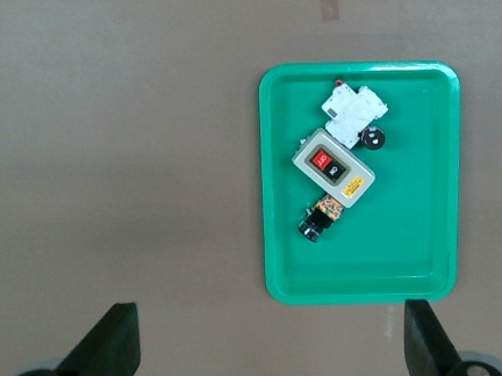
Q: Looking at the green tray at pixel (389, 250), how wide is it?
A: Close to 26.1 cm.
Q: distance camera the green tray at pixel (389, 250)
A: Close to 64.2 cm.
